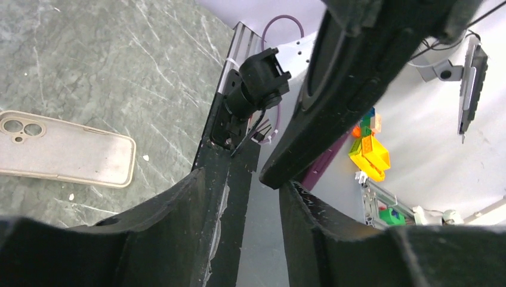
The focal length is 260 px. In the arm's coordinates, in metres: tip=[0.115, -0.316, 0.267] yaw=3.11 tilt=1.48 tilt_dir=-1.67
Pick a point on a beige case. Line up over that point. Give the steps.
Beige case: pixel (56, 149)
Spot straight below the gripper: (124, 245)
Gap right in the image ≈ -0.108 m
Gap up in the image ≈ 0.097 m
Image right, in the arm's axes = (cos(yaw), sin(yaw)) = (cos(3.11), sin(3.11)) = (-1.000, 0.032)
Image up, in the arm's axes = (-sin(yaw), cos(yaw)) = (-0.032, -1.000)
Move = gap right × image right + gap up × image up = -0.108 × (-1.000, 0.032) + 0.097 × (-0.032, -1.000) = (0.105, -0.100) m
Goal = tip + move = (0.115, -0.316) + (0.105, -0.100) = (0.220, -0.416) m
Distance to move = √(0.105² + (-0.100)²) = 0.145 m
Lined up before moving (within 0.02 m)? 0.145 ≥ 0.02, so no
